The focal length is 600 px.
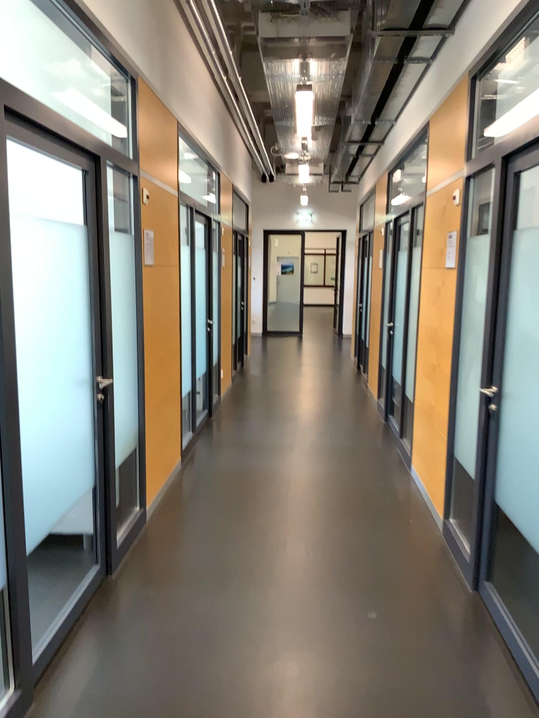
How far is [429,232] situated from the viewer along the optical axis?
3.92 meters

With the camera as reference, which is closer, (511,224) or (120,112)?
(511,224)

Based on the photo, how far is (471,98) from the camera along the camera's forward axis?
123 inches

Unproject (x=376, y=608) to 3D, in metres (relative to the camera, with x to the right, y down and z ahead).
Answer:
(0.50, 1.19, 2.76)

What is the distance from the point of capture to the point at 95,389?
9.36 feet

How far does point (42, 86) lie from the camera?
353cm

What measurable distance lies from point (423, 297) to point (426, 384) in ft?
1.92

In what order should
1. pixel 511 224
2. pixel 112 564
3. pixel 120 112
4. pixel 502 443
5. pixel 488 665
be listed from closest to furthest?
pixel 488 665 → pixel 511 224 → pixel 502 443 → pixel 112 564 → pixel 120 112

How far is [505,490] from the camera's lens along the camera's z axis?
2.80 metres

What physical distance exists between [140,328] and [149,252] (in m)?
0.47

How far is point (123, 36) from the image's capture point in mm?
3139

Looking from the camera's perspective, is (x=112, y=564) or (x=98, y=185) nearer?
(x=98, y=185)

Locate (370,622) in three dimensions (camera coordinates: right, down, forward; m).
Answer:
(0.45, 1.21, 2.65)

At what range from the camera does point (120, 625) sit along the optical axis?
2.61m

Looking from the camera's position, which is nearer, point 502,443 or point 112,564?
point 502,443

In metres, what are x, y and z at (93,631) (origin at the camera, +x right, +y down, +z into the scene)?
(-0.76, 1.21, 2.57)

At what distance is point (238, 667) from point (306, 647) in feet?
0.99

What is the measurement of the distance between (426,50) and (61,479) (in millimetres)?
3492

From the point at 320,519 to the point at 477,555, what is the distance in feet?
3.42

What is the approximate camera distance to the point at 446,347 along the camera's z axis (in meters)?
3.47

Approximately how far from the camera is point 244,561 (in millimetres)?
3199

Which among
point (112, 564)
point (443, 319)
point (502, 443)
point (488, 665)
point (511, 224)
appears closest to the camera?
point (488, 665)

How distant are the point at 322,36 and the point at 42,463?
3288mm
